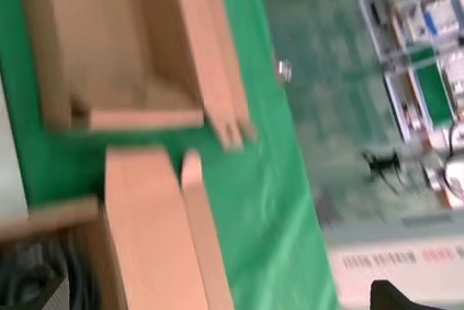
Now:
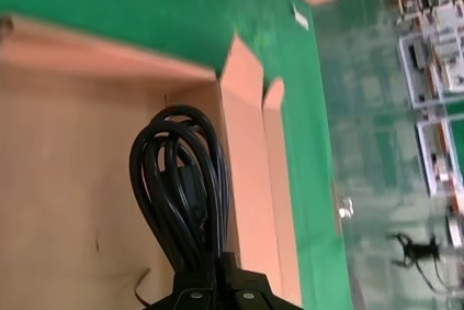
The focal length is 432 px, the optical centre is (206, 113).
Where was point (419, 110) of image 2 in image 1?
[386, 63]
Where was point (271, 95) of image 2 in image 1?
out of view
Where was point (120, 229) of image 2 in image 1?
[110, 12]
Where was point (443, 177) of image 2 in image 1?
[415, 124]
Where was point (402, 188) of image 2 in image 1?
[378, 139]
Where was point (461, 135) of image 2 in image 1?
[426, 82]
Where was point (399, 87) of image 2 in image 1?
[365, 44]
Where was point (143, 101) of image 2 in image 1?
out of view
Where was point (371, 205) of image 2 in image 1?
[346, 148]
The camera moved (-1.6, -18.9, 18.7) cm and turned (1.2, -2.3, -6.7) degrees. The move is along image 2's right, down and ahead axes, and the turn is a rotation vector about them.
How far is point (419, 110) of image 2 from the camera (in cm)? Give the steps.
In image 1: (386, 63)
Lens distortion: small
With the camera's turn undone = (386, 63) rotated by (-1.2, 2.3, 6.7) degrees = (411, 94)
Disparity in y = 94 - 110 = -16 px
Pixels from centre = 94 - 113 = -19 px
Depth = (focal length · move down - pixels from centre · move ahead) / disparity = (432 · (-18.9) - (-19) · 18.7) / (-16) = (-8164.8 - (-355.3)) / (-16) = -7809.5 / (-16) = 488.1 cm
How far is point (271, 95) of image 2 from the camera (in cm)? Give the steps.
In image 1: out of view, so can't triangulate
Depth by eye ≈ 50.0 cm
